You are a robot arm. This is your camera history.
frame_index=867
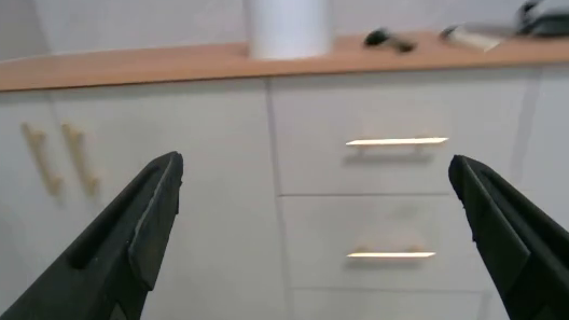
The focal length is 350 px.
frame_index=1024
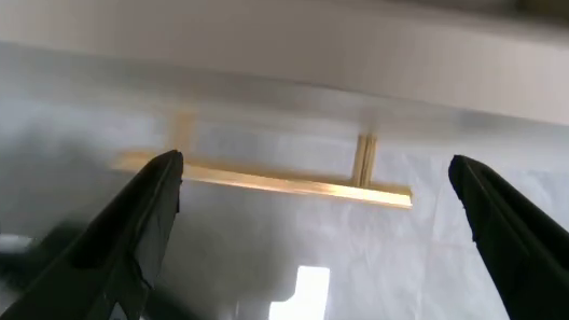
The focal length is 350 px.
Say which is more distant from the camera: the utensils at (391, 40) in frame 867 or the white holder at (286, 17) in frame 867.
The utensils.

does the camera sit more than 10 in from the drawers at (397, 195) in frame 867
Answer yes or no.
Yes.

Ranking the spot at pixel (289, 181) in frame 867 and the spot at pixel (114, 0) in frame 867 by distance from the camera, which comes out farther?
The spot at pixel (114, 0) in frame 867.

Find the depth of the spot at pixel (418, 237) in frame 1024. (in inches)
About 24.2 in.

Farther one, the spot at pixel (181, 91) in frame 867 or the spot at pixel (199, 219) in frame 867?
The spot at pixel (199, 219) in frame 867.

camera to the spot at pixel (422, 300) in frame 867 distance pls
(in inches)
About 29.9 in.

